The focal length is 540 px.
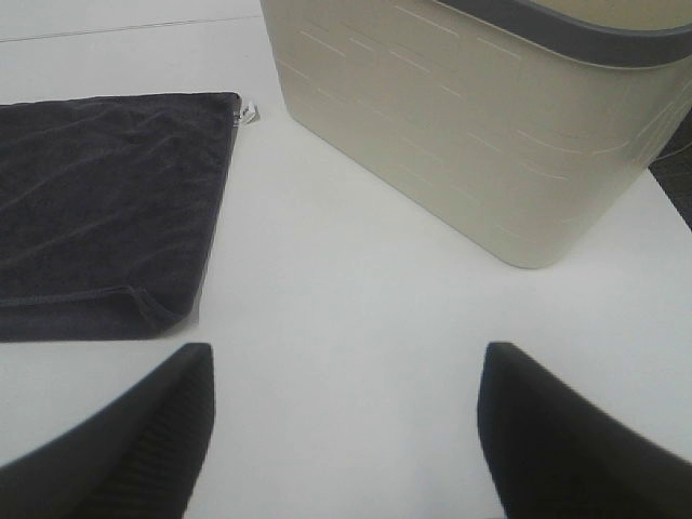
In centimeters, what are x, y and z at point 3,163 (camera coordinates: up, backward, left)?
(7.5, -52.9, 33.1)

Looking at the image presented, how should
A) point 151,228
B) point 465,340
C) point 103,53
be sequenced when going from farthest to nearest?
point 103,53, point 151,228, point 465,340

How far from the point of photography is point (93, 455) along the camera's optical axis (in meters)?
0.074

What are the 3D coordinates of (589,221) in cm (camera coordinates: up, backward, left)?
(1.4, -39.6, -17.7)

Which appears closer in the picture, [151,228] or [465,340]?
[465,340]

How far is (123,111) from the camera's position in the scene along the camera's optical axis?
0.572 meters

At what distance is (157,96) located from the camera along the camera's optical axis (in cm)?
58.8

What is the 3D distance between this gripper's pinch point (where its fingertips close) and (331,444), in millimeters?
250

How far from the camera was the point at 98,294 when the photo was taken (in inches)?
16.69

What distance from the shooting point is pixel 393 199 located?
481mm

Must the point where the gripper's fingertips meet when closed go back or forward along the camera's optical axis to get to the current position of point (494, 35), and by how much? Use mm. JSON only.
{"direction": "forward", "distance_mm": 179}

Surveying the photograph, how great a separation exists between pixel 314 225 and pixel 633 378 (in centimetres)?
26.4

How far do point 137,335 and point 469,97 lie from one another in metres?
0.290

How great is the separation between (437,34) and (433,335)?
206mm

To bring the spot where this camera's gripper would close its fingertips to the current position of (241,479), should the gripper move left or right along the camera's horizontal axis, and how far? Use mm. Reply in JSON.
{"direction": "left", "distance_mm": 65}

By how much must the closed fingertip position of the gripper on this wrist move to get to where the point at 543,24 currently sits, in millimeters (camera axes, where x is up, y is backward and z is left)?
(140, -154, -99)

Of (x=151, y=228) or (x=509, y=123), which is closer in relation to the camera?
(x=509, y=123)

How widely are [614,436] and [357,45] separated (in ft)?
1.172

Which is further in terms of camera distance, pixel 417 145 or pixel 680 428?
pixel 417 145

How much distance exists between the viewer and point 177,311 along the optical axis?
41.2cm

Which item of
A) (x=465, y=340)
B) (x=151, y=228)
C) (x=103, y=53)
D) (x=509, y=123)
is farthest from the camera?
(x=103, y=53)

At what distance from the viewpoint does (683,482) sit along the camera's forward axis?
6.8cm

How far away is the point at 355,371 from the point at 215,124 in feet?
1.005

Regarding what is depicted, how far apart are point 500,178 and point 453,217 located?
0.264ft

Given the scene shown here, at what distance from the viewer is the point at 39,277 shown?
17.34 inches

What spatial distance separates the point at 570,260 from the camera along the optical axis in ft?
1.419

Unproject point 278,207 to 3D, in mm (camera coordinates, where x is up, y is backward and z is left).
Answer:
(30, -481, 60)
